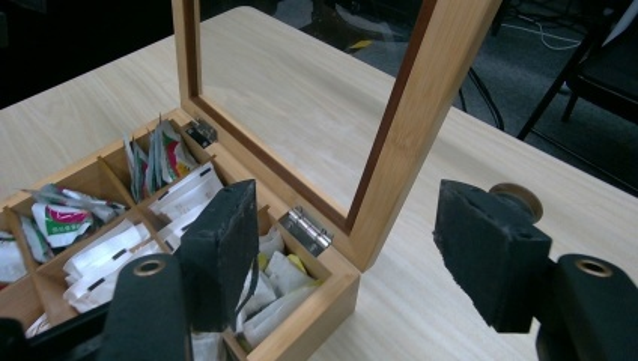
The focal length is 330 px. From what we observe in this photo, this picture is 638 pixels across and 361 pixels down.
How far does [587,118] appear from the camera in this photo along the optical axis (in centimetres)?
124.5

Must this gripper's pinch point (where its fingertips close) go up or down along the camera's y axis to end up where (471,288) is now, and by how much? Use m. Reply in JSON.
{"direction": "down", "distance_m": 0.020}

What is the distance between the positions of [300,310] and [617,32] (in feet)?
6.219

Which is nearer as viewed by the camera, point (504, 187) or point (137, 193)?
point (137, 193)

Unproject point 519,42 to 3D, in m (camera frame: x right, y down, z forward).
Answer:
(0.996, -0.679, 1.603)

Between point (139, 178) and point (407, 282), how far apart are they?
23.1 centimetres

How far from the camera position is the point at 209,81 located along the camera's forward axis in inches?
10.49

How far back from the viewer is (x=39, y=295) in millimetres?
199

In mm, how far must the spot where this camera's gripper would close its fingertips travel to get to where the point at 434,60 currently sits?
65

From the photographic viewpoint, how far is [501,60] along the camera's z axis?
1.519 meters

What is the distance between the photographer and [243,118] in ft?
0.820

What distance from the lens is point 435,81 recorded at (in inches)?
5.03

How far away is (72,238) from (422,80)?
0.260 metres

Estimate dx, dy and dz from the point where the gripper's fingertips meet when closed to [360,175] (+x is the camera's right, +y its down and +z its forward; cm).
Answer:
(1.5, -0.9, 7.5)

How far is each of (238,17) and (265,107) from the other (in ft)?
0.205

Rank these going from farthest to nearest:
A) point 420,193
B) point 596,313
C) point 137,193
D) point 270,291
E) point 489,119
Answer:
point 489,119
point 420,193
point 137,193
point 270,291
point 596,313

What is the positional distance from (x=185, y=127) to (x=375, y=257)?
0.202 metres

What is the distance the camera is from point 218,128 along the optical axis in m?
0.269

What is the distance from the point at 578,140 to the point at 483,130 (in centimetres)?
110.3

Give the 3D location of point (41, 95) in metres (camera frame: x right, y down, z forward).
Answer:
(-0.383, -0.117, 0.449)

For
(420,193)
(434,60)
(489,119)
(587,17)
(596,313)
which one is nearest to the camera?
(596,313)

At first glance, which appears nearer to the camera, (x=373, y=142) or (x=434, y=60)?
(x=434, y=60)

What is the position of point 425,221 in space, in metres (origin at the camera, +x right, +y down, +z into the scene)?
(0.100, 0.039, 0.306)

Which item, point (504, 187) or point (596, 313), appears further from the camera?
point (504, 187)

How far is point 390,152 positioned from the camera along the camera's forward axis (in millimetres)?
156

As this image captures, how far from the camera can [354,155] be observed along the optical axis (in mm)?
186

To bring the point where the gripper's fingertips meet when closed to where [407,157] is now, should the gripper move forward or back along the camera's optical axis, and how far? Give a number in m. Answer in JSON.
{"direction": "forward", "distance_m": 0.038}
